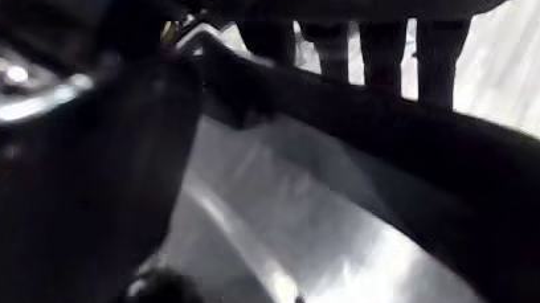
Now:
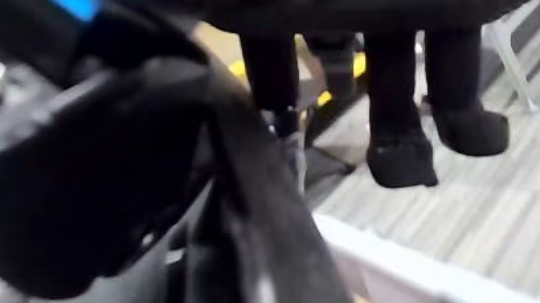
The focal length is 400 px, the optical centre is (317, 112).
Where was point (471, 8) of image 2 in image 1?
on the gripper
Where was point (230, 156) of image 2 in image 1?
moved
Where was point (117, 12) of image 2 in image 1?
on the gripper
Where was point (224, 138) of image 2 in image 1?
moved
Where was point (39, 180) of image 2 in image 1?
on the gripper
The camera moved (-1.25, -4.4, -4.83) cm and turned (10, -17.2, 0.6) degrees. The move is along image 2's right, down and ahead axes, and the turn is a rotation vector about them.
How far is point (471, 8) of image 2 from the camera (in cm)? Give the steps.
Match in image 1: it moves with the camera, so can't triangulate
Depth ≈ 6.5 cm
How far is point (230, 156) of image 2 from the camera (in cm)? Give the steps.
Match in image 1: it moved, so can't triangulate
Depth ≈ 7.1 cm
